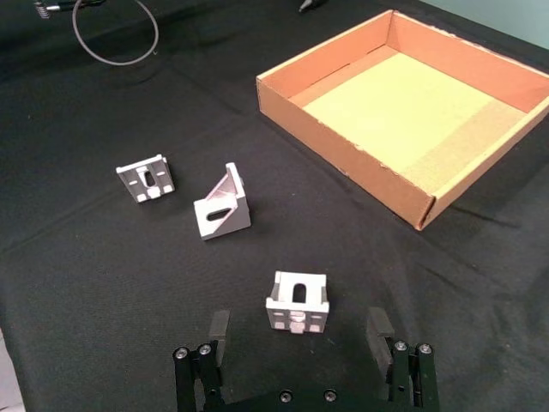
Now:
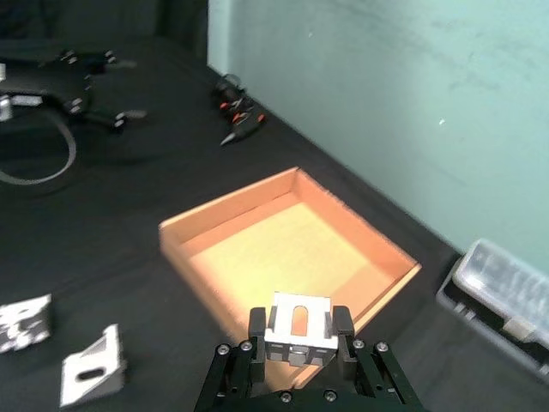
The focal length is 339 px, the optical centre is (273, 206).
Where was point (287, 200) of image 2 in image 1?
[384, 52]
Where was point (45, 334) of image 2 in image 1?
[171, 188]
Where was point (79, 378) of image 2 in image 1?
[209, 218]
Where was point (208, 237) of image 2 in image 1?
[305, 95]
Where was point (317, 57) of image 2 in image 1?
out of view
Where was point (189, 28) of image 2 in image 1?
out of view
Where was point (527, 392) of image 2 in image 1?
out of view
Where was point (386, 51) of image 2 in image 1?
out of view
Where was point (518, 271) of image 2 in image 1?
out of view
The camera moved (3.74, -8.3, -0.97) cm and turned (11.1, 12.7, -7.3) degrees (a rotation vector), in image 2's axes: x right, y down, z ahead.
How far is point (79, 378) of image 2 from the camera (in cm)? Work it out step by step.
Same point in image 1: (209, 218)
Lens distortion: small
Without the rotation = (209, 218) rotated by (-11.1, -12.7, 7.3) degrees = (118, 274)
Disparity in y = 274 − 378 = -104 px
Pixels from centre = 274 − 206 = 68 px
Depth = (focal length × move down − pixels from centre × move ahead) ÷ disparity = (339 × (-8.3) − 68 × (-0.97)) ÷ (-104) = (-2813.7 − (-65.96)) ÷ (-104) = -2747.74 ÷ (-104) = 26.4 cm
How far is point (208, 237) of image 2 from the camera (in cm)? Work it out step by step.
Same point in image 1: (305, 95)
Lens distortion: small
Without the rotation = (305, 95) rotated by (-11.1, -12.7, 7.3) degrees = (239, 164)
Disparity in y = 164 − 237 = -73 px
Pixels from centre = 164 − 206 = -42 px
Depth = (focal length × move down − pixels from centre × move ahead) ÷ disparity = (339 × (-8.3) − (-42) × (-0.97)) ÷ (-73) = (-2813.7 − 40.74) ÷ (-73) = -2854.44 ÷ (-73) = 39.1 cm
